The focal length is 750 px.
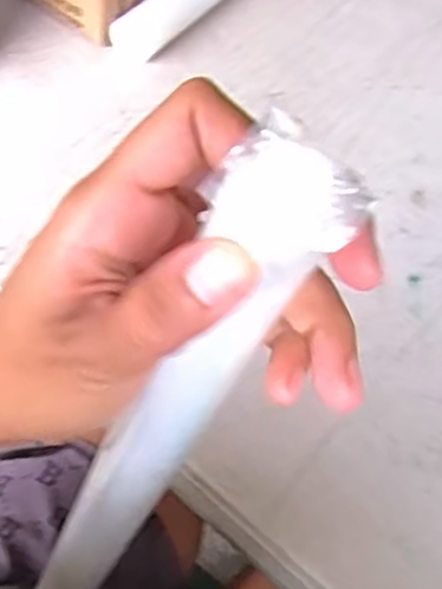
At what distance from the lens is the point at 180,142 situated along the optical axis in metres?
0.19

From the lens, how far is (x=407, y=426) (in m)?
0.40

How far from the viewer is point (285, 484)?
37.7 cm

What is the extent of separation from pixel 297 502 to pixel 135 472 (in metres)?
0.11

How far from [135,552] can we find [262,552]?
0.18m

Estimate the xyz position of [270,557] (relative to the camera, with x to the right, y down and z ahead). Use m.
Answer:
(0.023, 0.125, 0.366)

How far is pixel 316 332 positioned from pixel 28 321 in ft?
0.25

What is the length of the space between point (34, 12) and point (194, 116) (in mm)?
351

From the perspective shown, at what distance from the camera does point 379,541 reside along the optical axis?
1.218 feet

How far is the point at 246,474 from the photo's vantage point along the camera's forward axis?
375 millimetres

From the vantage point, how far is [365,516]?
14.76 inches

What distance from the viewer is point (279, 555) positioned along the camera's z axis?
0.36 metres

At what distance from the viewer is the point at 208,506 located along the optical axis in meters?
0.37

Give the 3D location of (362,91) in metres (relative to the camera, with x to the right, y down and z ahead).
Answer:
(0.093, -0.135, 0.507)

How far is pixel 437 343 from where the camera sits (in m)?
0.42

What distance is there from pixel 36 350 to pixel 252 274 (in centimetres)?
6.6

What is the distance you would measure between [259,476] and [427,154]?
0.24 metres

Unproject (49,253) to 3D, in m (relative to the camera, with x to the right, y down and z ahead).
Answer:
(-0.045, -0.011, 0.195)
